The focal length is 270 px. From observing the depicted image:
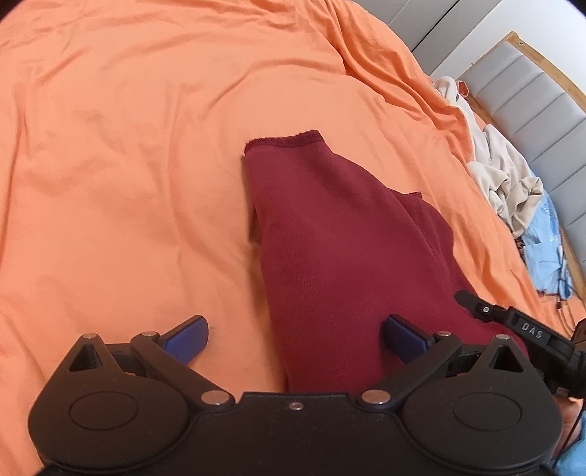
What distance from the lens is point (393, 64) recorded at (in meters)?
0.57

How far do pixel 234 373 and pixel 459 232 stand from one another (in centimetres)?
39.7

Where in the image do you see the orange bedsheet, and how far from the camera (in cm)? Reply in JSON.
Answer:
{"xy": [128, 146], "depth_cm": 18.6}

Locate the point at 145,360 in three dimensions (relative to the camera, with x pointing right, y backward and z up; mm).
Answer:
(-50, -75, -35)

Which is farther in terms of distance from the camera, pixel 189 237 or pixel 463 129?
pixel 463 129

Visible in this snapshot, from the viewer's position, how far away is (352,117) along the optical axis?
1.302ft

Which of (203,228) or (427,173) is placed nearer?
(203,228)

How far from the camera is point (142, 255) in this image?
15.8 centimetres

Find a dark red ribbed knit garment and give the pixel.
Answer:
(330, 234)

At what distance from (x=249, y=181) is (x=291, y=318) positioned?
0.380ft

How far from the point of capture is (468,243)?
1.270ft

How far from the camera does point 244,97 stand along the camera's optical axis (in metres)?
0.29

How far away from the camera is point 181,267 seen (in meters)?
0.17

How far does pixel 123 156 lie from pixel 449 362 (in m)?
0.25

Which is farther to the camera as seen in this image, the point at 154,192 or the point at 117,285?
the point at 154,192

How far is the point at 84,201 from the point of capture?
0.15m

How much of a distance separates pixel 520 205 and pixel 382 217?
0.64 m

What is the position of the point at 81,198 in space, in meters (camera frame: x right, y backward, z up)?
(-0.157, -0.151, 0.040)

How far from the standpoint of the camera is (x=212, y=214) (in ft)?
0.64
